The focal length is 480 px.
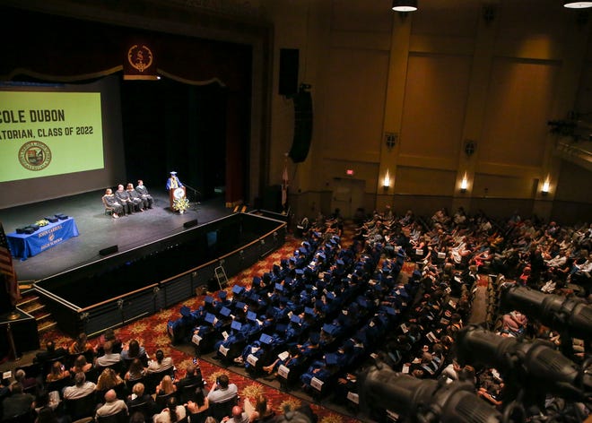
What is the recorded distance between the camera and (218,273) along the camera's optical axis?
11852 mm

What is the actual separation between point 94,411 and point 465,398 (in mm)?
5696

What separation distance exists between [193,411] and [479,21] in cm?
1485

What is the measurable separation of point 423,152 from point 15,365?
1383cm

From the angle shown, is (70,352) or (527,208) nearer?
(70,352)

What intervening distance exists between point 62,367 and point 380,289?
20.3 ft

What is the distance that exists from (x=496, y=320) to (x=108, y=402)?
743 cm

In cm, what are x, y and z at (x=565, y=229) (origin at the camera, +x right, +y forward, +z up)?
(832, 1480, -57)

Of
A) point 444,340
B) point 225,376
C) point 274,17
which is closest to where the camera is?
point 225,376

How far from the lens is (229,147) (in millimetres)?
16234

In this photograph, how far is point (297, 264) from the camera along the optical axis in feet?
39.0

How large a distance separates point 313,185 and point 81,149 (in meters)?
8.01

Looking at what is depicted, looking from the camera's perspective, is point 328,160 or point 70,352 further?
point 328,160

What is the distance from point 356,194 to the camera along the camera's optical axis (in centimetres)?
1792

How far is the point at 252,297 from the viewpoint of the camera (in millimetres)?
9766

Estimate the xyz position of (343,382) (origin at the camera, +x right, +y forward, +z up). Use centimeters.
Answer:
(76, 759, -270)

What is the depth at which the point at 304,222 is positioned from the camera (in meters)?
15.7

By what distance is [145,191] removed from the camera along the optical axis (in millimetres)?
16000

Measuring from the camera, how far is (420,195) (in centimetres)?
1753

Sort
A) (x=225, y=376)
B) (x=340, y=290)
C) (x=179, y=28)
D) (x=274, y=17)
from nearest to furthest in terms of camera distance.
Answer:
(x=225, y=376)
(x=340, y=290)
(x=179, y=28)
(x=274, y=17)

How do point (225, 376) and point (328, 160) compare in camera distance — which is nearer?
point (225, 376)

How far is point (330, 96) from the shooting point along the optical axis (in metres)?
17.2

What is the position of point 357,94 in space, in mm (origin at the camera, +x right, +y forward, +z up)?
(2184, 17047, 4161)
